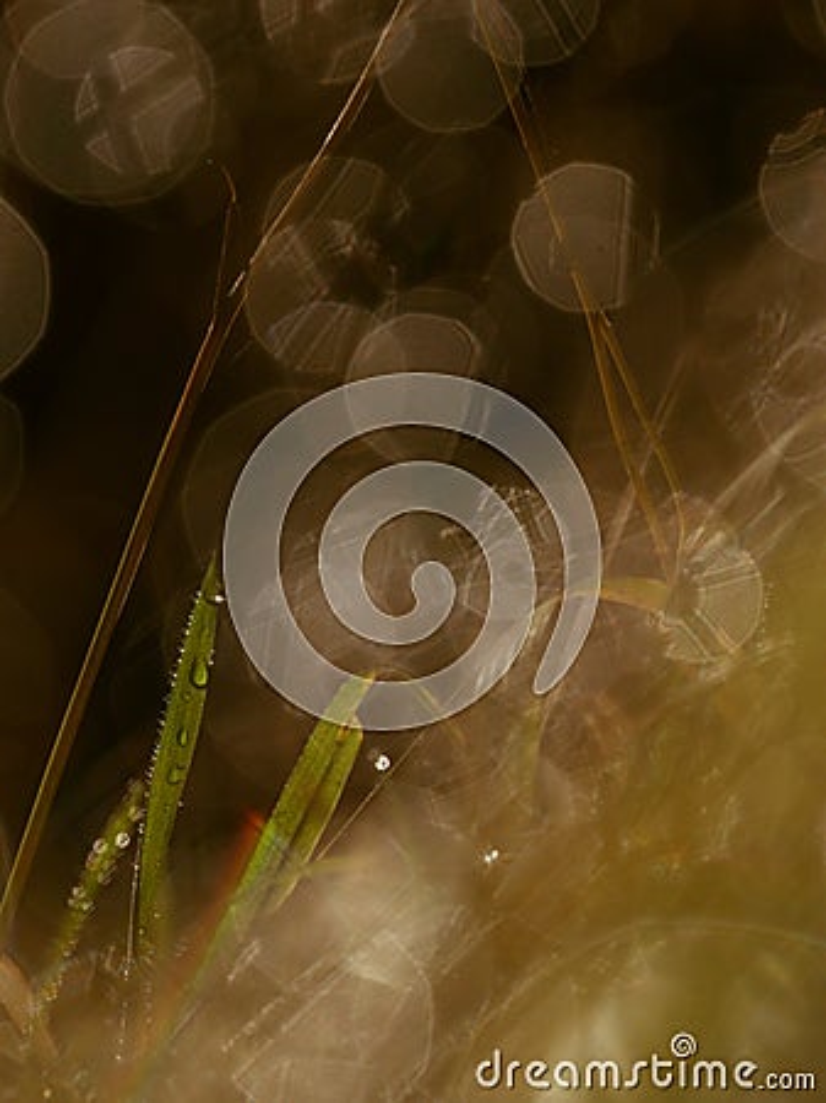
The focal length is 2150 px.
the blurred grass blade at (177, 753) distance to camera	190 millimeters
